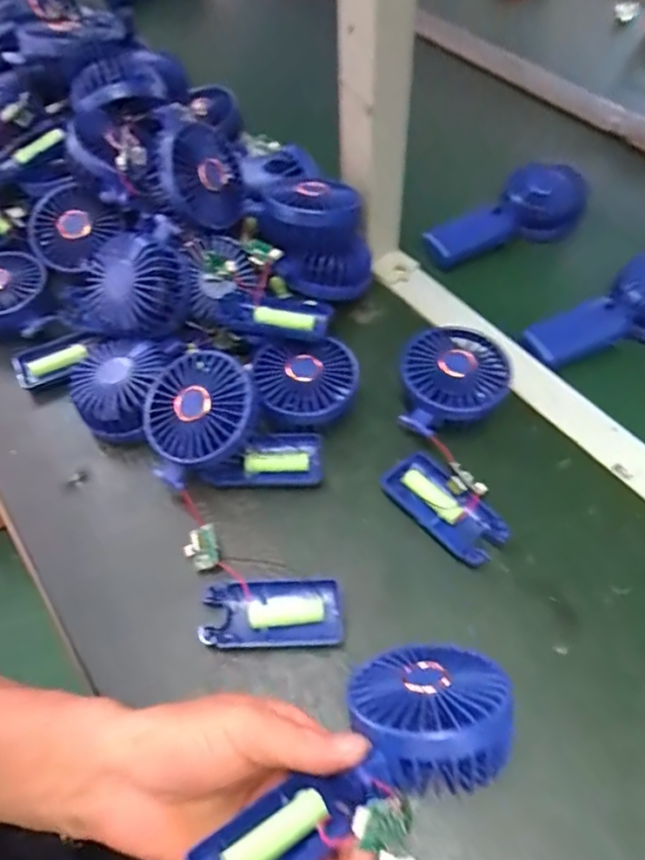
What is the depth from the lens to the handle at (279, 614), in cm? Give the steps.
Edges: (197, 629), (345, 625)
Actual size parallel to the image plane ≈ 10.1 cm
Size in pixels = √((345 − 197)² + (629 − 625)²) = 148 px
Focal length ≈ 590 px
Distance = focal length × actual size ÷ size in pixels = 590 × 10.1 ÷ 148 = 40.3 cm
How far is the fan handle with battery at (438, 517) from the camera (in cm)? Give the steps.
Edges: (391, 468), (490, 558)
Actual size parallel to the image plane ≈ 10.0 cm
Size in pixels = √((490 − 391)² + (558 − 468)²) = 134 px
Distance = focal length × actual size ÷ size in pixels = 590 × 10.0 ÷ 134 = 44.0 cm
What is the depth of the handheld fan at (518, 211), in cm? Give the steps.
Edges: (440, 269), (579, 172)
Actual size parallel to the image plane ≈ 18.1 cm
Size in pixels = √((579 − 440)² + (269 − 172)²) = 169 px
Distance = focal length × actual size ÷ size in pixels = 590 × 18.1 ÷ 169 = 63.2 cm
